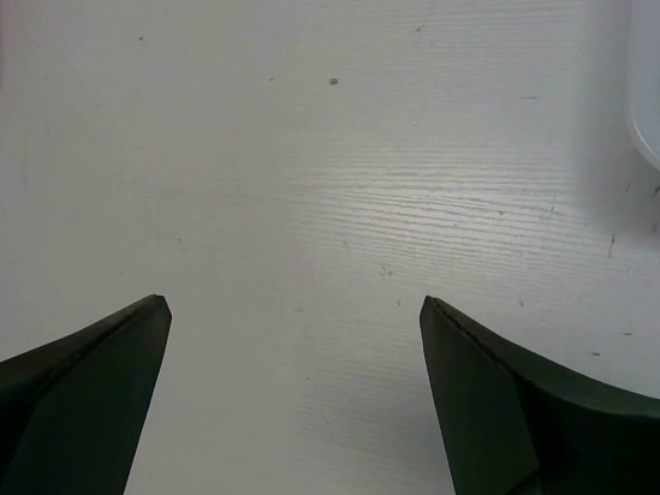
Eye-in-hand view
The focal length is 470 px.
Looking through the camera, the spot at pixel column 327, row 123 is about 37 centimeters away.
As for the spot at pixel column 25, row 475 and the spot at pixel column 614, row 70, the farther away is the spot at pixel column 614, row 70.
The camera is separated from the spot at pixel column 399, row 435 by 33 centimeters.
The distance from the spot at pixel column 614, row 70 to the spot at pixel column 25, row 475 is 36 centimeters.
